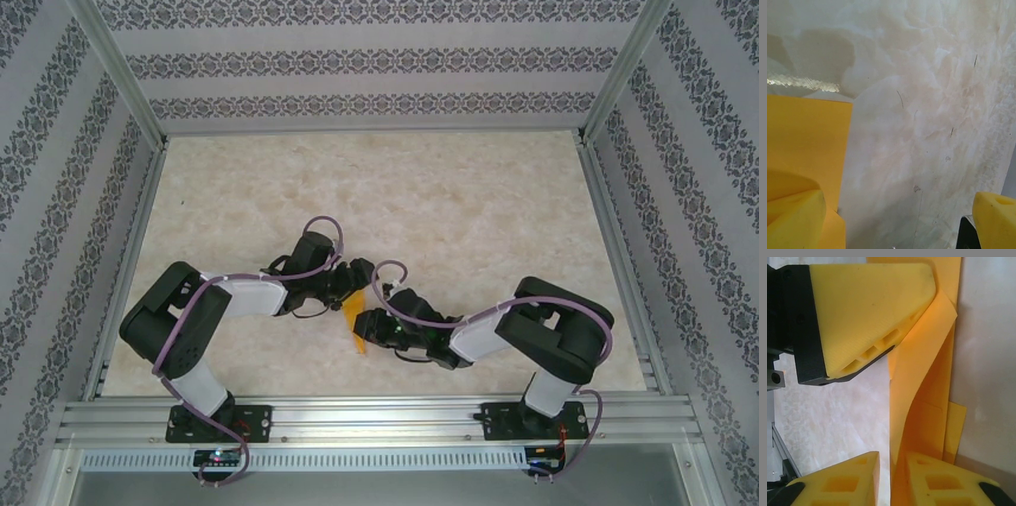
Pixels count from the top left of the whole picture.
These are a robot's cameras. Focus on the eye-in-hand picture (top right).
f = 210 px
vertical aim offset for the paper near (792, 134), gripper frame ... 35 mm up
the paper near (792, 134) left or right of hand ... Left
